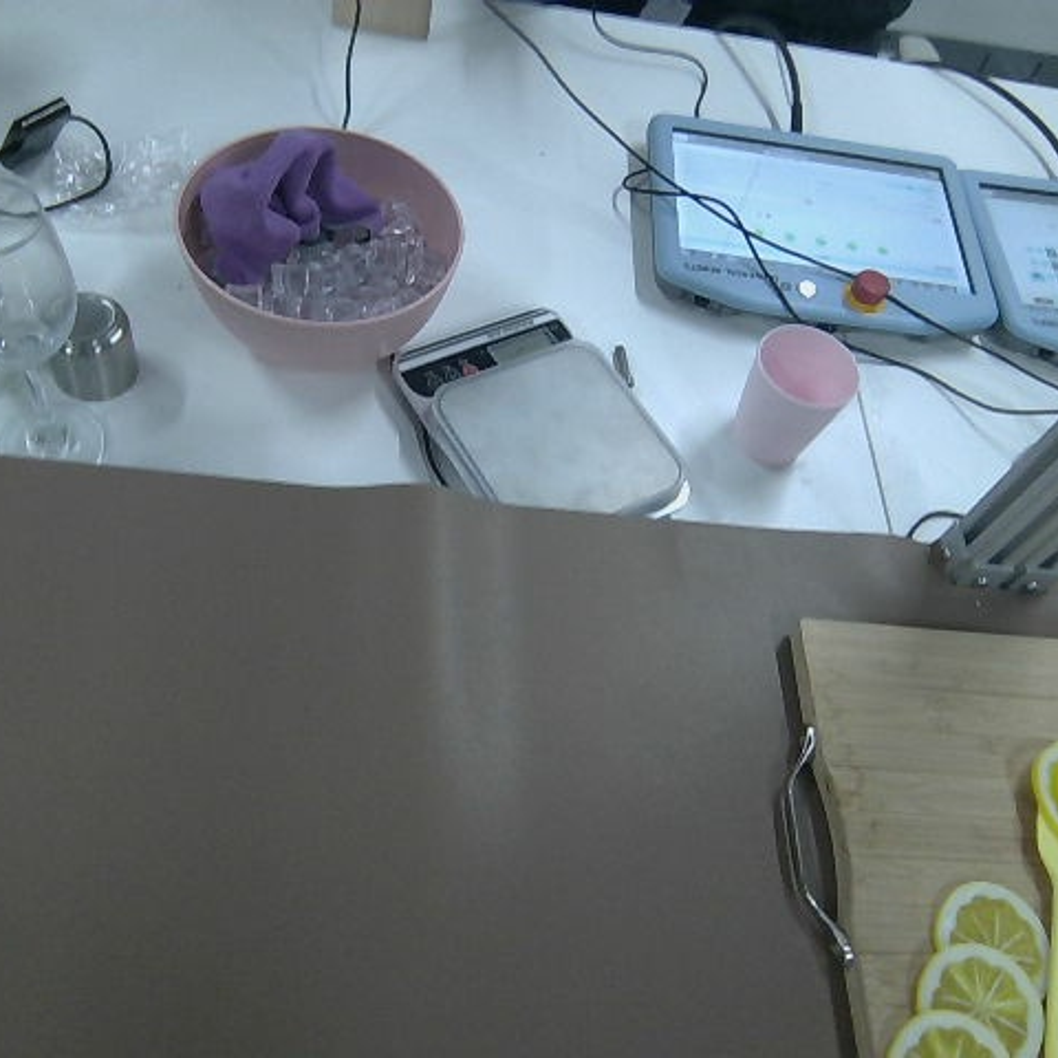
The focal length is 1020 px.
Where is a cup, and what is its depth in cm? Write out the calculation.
Position in the image: (803, 375)
Endpoints: (739, 440), (834, 339)
Span in pixels = √((834 − 739)² + (440 − 339)²) = 139 px
Real span ≈ 9.9 cm
Depth = focal length × real span / span in pixels = 1020 × 9.9 / 139 = 72.6 cm
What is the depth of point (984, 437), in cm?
83.3
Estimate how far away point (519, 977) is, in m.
0.46
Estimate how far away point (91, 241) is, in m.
0.79
